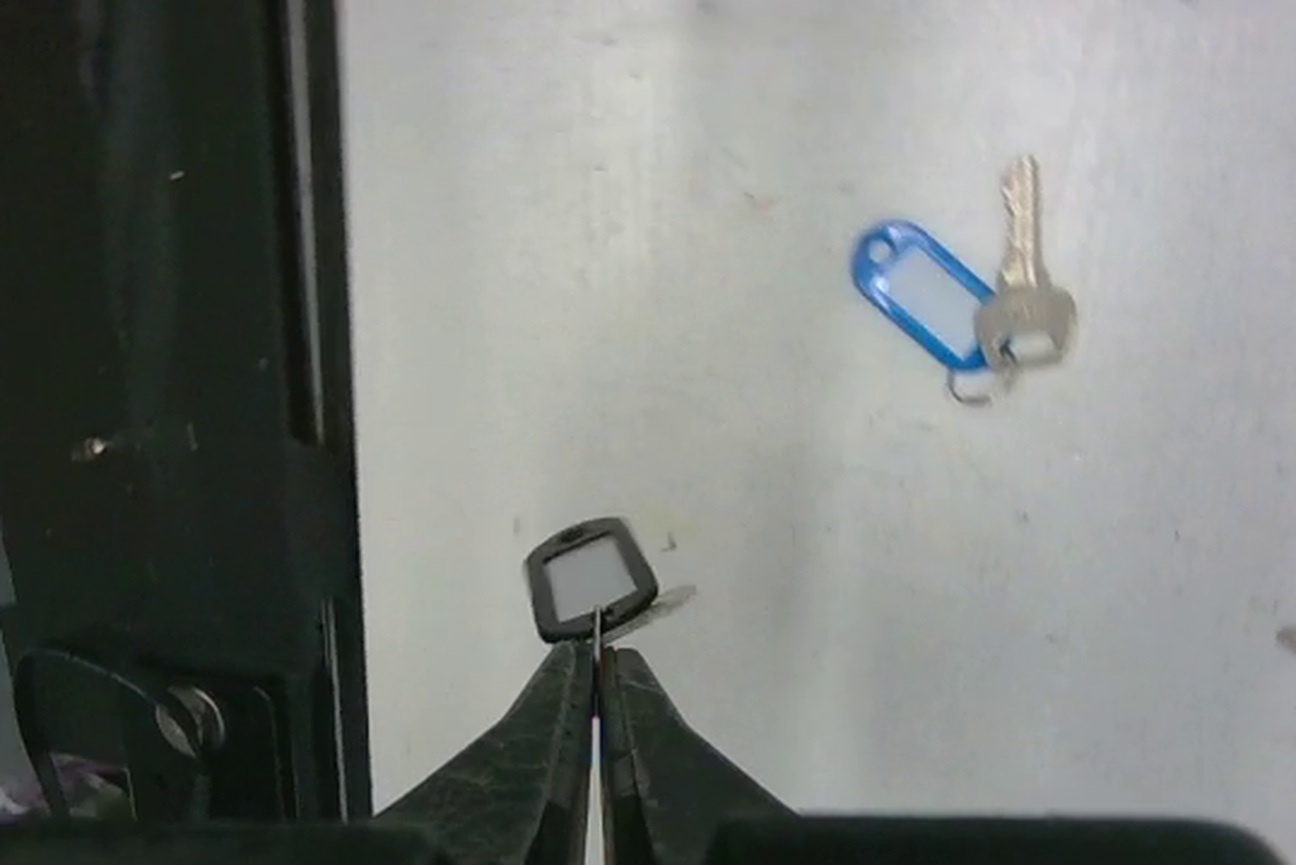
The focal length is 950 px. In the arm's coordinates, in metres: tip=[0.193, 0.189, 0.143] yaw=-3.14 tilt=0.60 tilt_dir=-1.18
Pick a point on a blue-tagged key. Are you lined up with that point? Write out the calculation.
Blue-tagged key: at (904, 273)
Spot straight below the gripper: (723, 468)
Offset right in the image ≈ 0.046 m
Offset up in the image ≈ 0.057 m
Image right, in the arm's axes = (cos(yaw), sin(yaw)) = (cos(-3.14), sin(-3.14)) = (-1.000, -0.002)
Image up, in the arm's axes = (-sin(yaw), cos(yaw)) = (0.002, -1.000)
Move = offset right × image right + offset up × image up = 0.046 × (-1.000, -0.002) + 0.057 × (0.002, -1.000) = (-0.046, -0.057) m
Target = tip + move = (0.193, 0.189) + (-0.046, -0.057) = (0.147, 0.132) m
Length of the move = √((-0.046)² + (-0.057)²) = 0.073 m
Lined up (within 0.02 m)? 0.073 ≥ 0.02, so no
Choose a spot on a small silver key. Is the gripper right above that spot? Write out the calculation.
Small silver key: at (1022, 326)
Spot straight below the gripper: (723, 468)
Offset right in the image ≈ 0.078 m
Offset up in the image ≈ 0.044 m
Image right, in the arm's axes = (cos(yaw), sin(yaw)) = (cos(-3.14), sin(-3.14)) = (-1.000, -0.002)
Image up, in the arm's axes = (-sin(yaw), cos(yaw)) = (0.002, -1.000)
Move = offset right × image right + offset up × image up = 0.078 × (-1.000, -0.002) + 0.044 × (0.002, -1.000) = (-0.078, -0.044) m
Target = tip + move = (0.193, 0.189) + (-0.078, -0.044) = (0.115, 0.145) m
Length of the move = √((-0.078)² + (-0.044)²) = 0.090 m
Lined up (within 0.02 m)? 0.090 ≥ 0.02, so no
